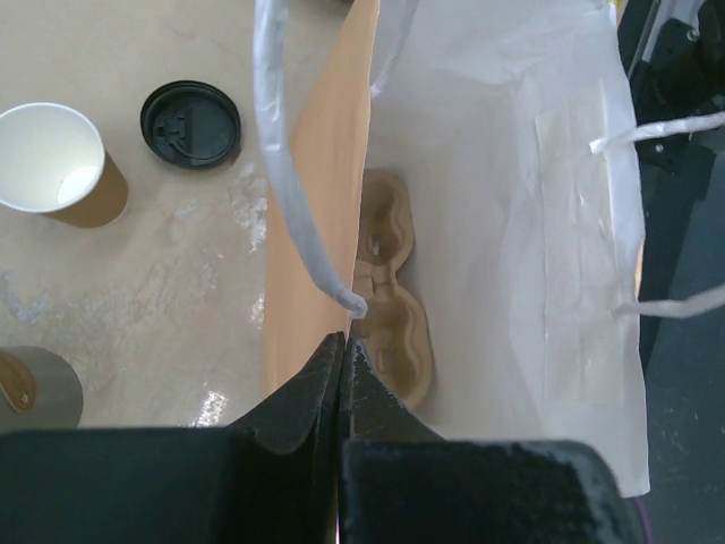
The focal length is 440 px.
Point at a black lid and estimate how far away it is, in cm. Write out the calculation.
Pixel: (189, 119)
Edges: (142, 124), (240, 124)
Apparent size = 240 − 142 = 98 px
Physical size ≈ 9.1 cm
Distance = focal length × physical size ÷ apparent size = 440 × 9.1 ÷ 98 = 40.9 cm
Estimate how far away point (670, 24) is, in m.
0.545
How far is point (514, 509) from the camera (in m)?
0.031
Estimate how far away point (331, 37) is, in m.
0.481
